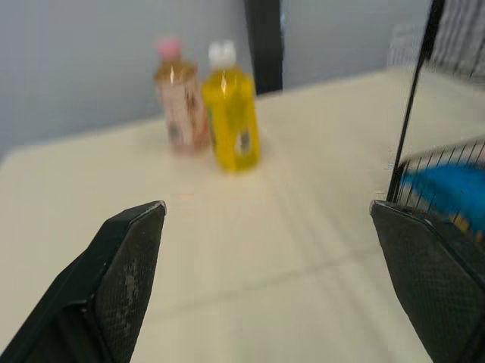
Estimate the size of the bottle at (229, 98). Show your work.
Real size ≈ 15.0 cm
Edge pixels: (218, 43), (243, 169)
Apparent size = √((243 - 218)² + (169 - 43)²) = 128 px
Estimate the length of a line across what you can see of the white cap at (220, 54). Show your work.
Real size ≈ 2.8 cm
Edge pixels: (209, 54), (236, 54)
Apparent size = 236 - 209 = 27 px
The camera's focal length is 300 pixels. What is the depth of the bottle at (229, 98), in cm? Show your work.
Distance = focal length × real size / apparent size = 300 × 15.0 / 128 = 35.2 cm
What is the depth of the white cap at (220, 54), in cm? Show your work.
Distance = focal length × real size / apparent size = 300 × 2.8 / 27 = 31.1 cm
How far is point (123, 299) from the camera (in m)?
0.066
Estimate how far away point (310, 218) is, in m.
0.314
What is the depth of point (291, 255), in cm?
27.9
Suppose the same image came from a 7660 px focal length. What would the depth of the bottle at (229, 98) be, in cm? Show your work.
Distance = focal length × real size / apparent size = 7660 × 15.0 / 128 = 897.7 cm
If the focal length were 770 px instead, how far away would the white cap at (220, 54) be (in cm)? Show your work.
Distance = focal length × real size / apparent size = 770 × 2.8 / 27 = 79.9 cm
